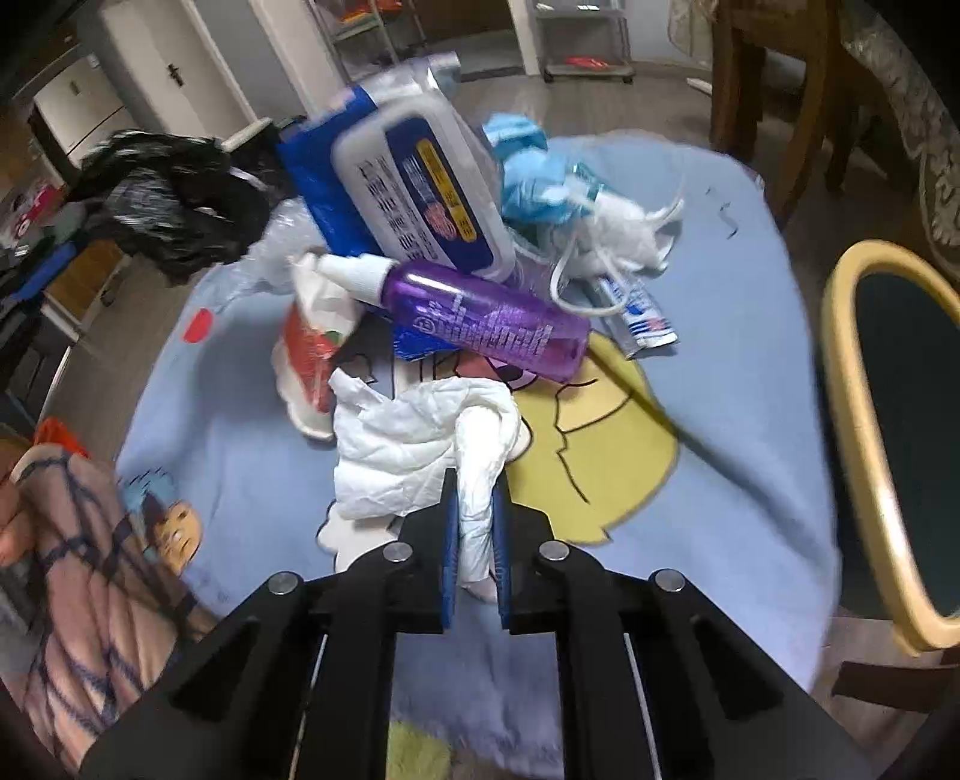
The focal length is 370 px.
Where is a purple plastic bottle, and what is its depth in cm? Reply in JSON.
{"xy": [495, 320], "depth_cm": 14.4}
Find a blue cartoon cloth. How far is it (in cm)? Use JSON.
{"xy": [741, 515], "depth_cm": 11.2}
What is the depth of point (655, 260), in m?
0.17
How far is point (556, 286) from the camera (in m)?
0.15
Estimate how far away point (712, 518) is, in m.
0.12
